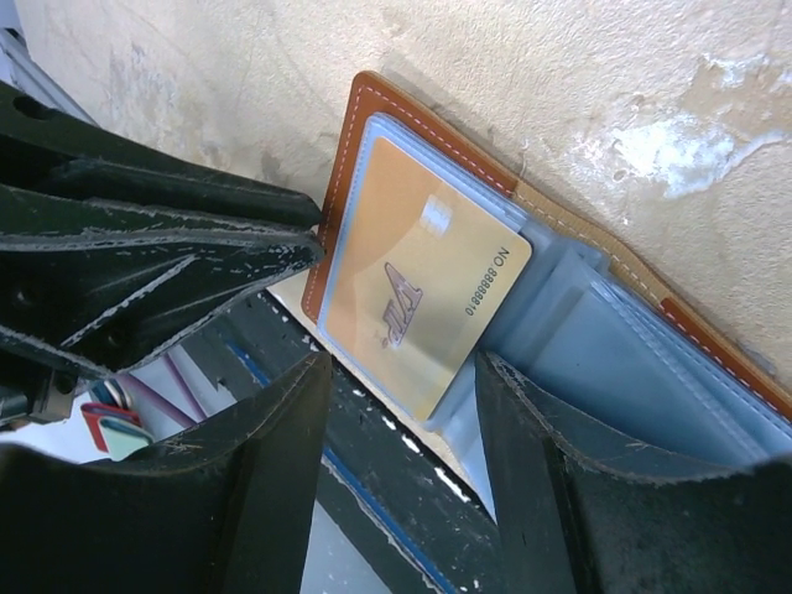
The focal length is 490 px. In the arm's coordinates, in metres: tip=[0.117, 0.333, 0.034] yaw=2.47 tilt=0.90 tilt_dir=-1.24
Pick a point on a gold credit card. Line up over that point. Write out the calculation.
Gold credit card: at (425, 269)
Where the gripper would land: (424, 351)
Error right in the picture ~ 0.002 m
Error up in the picture ~ 0.028 m
Picture right, in the arm's axes = (cos(yaw), sin(yaw)) = (cos(2.47), sin(2.47)) = (-0.783, 0.622)
Picture up, in the arm's axes = (-sin(yaw), cos(yaw)) = (-0.622, -0.783)
Move = error right * picture right + error up * picture up = 0.002 * (-0.783, 0.622) + 0.028 * (-0.622, -0.783) = (-0.019, -0.021) m
New position = tip + move = (0.117, 0.333) + (-0.019, -0.021) = (0.098, 0.312) m
Length of the move = sqrt((-0.019)**2 + (-0.021)**2) = 0.028 m
Lined up before moving (within 0.02 m)? 0.028 >= 0.02, so no
